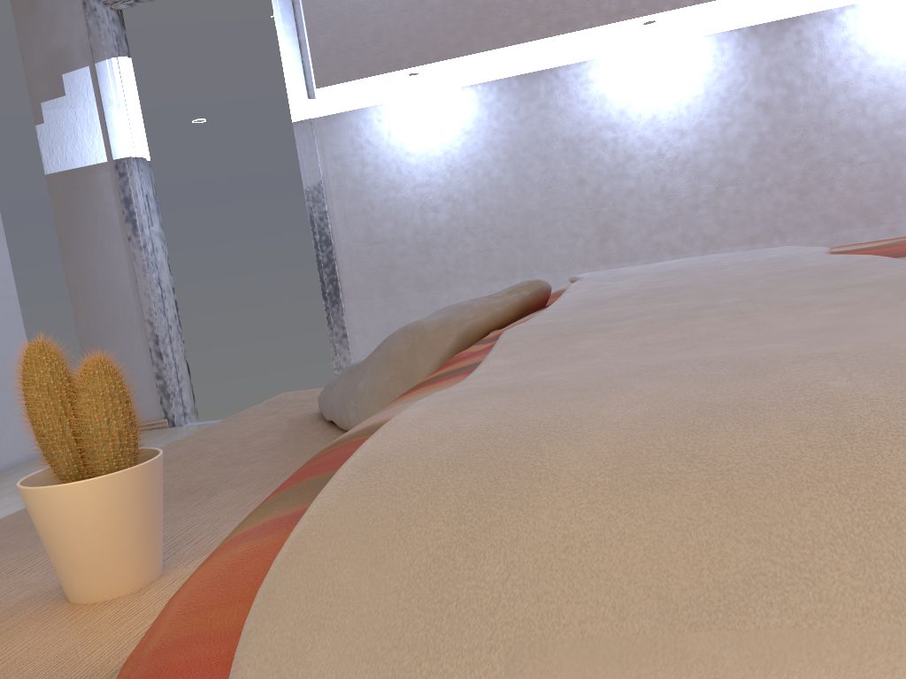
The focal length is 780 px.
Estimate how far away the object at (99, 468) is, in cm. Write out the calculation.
Opposite edges: (94, 351), (92, 603)
True span ≈ 26.8 cm
Span in the image = √((94 - 92)² + (603 - 351)²) = 252 px
Distance = focal length × true span / span in the image = 780 × 26.8 / 252 = 83.0 cm
